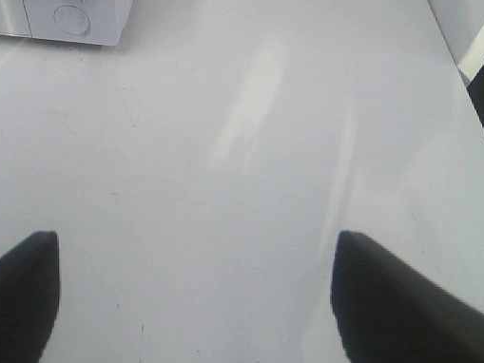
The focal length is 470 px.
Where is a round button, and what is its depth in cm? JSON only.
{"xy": [72, 21], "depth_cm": 49.2}
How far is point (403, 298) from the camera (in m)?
0.087
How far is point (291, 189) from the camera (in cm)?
42.8
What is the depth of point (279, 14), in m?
0.602
